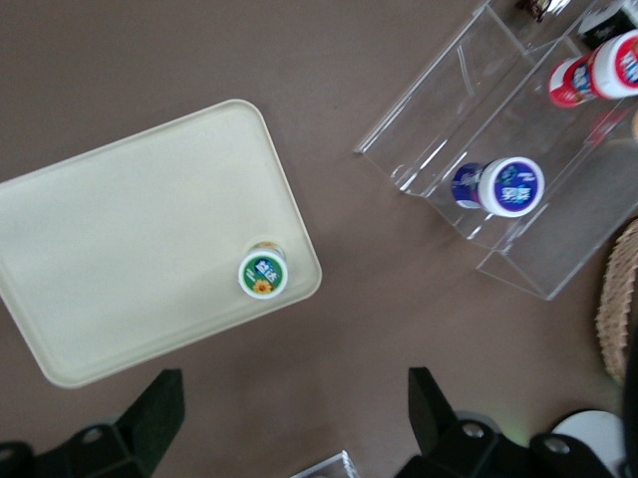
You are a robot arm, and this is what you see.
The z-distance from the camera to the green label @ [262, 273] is 17 inches.
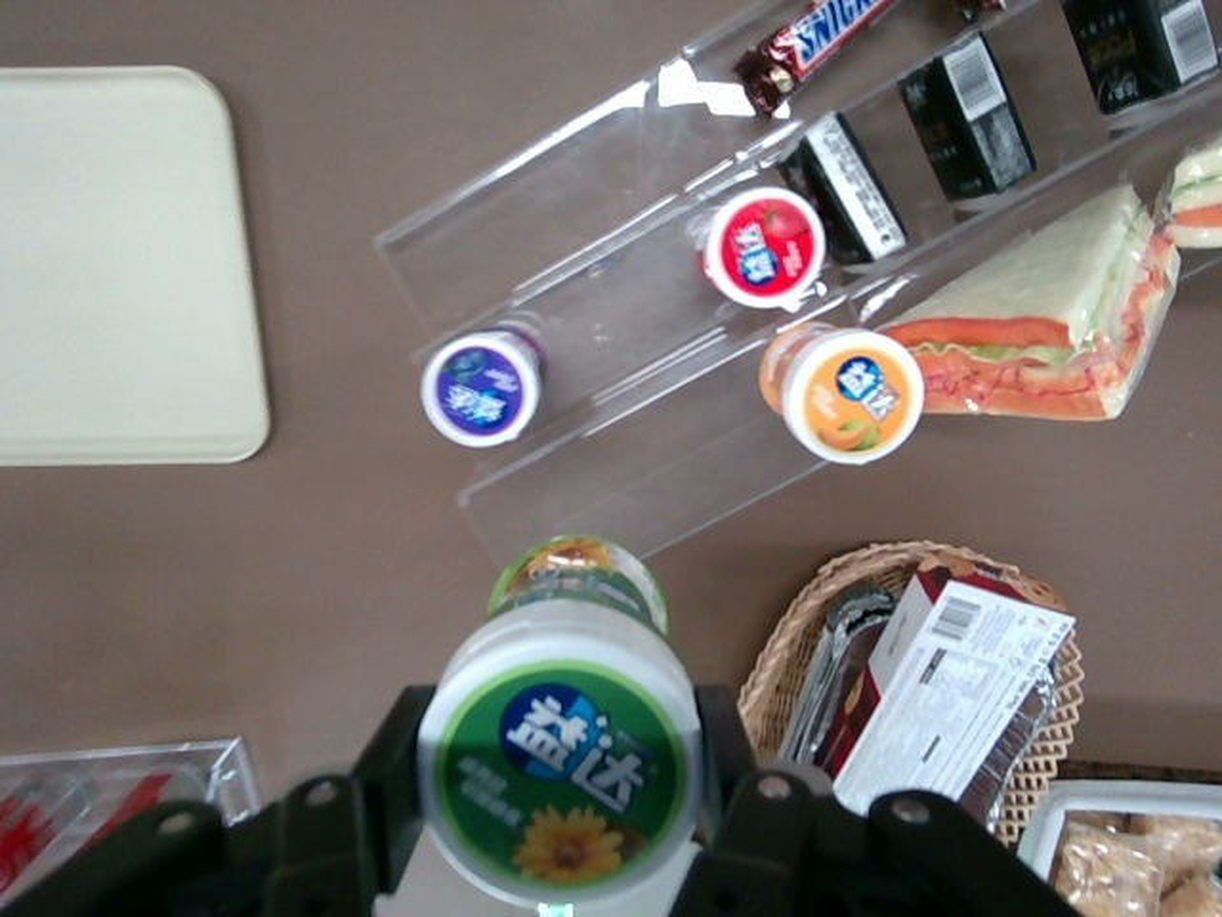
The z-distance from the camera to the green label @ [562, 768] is 5 inches.
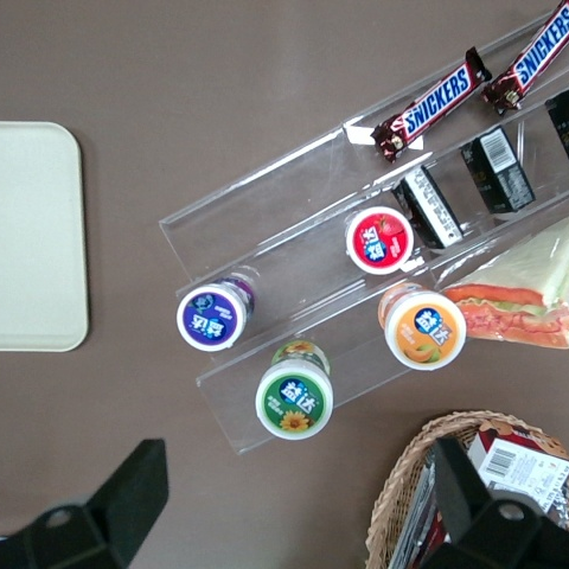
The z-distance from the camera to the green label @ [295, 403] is 13 inches.
